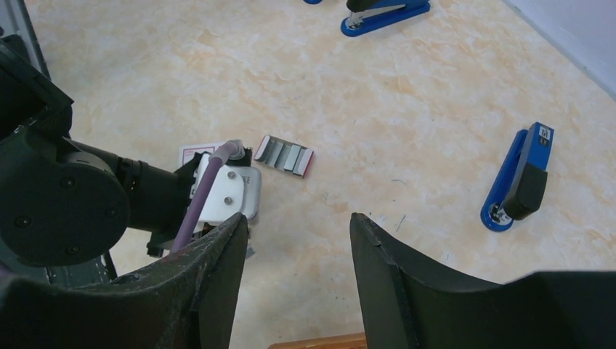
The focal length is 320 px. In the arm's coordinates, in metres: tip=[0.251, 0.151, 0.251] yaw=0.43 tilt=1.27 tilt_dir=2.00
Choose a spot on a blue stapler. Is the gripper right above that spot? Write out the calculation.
Blue stapler: pixel (514, 199)
Where the gripper would land: (303, 274)
Gap right in the image ≈ 0.227 m
Gap up in the image ≈ 0.070 m
Image right, in the arm's axes = (cos(yaw), sin(yaw)) = (cos(0.43), sin(0.43)) = (0.909, 0.417)
Image up, in the arm's axes = (-sin(yaw), cos(yaw)) = (-0.417, 0.909)
Move = gap right × image right + gap up × image up = 0.227 × (0.909, 0.417) + 0.070 × (-0.417, 0.909) = (0.177, 0.158) m
Goal = tip + move = (0.251, 0.151) + (0.177, 0.158) = (0.428, 0.309) m
Length of the move = √(0.177² + 0.158²) = 0.237 m
Lined up (within 0.02 m)? 0.237 ≥ 0.02, so no
